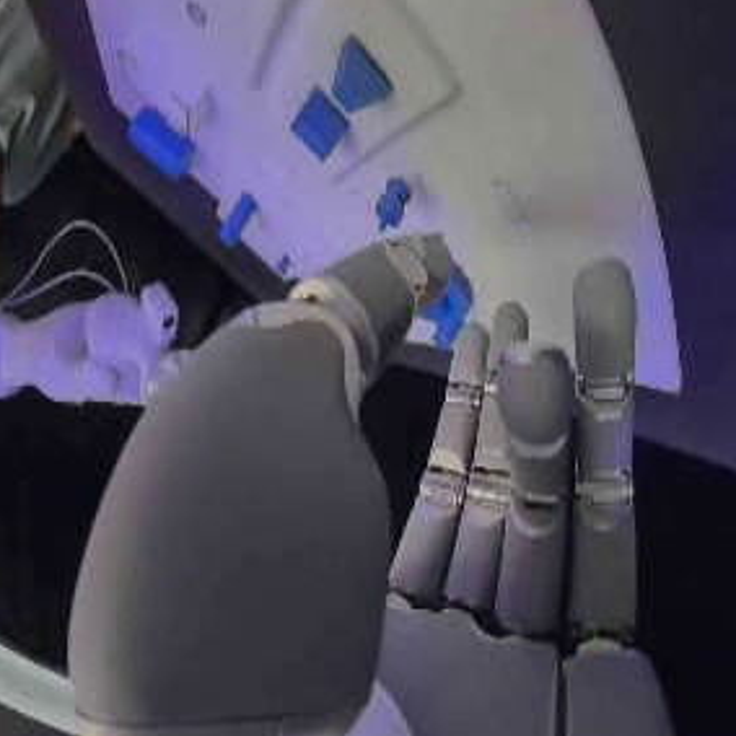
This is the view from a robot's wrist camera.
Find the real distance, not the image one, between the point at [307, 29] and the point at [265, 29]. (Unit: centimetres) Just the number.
2.5
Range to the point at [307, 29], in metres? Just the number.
0.124
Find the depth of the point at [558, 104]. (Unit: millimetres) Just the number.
96
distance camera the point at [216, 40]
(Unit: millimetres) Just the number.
154
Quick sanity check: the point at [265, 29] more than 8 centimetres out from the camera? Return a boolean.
True
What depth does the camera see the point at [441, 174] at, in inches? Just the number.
6.3
